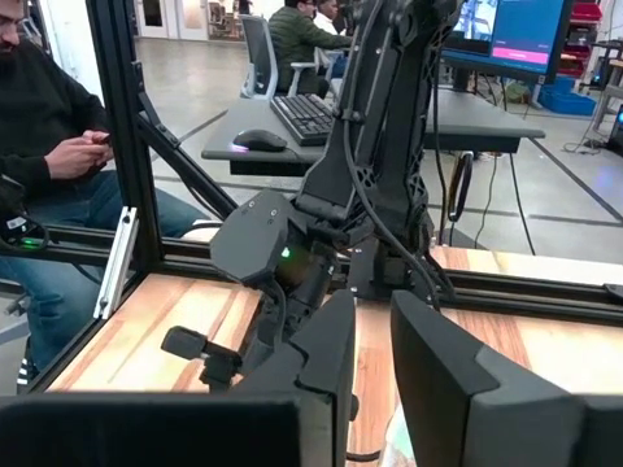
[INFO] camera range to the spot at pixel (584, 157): 410 centimetres
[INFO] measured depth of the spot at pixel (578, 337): 54 centimetres
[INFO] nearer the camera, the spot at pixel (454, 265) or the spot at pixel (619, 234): The spot at pixel (454, 265)
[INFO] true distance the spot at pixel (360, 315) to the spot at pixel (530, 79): 56 centimetres
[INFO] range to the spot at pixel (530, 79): 76 centimetres
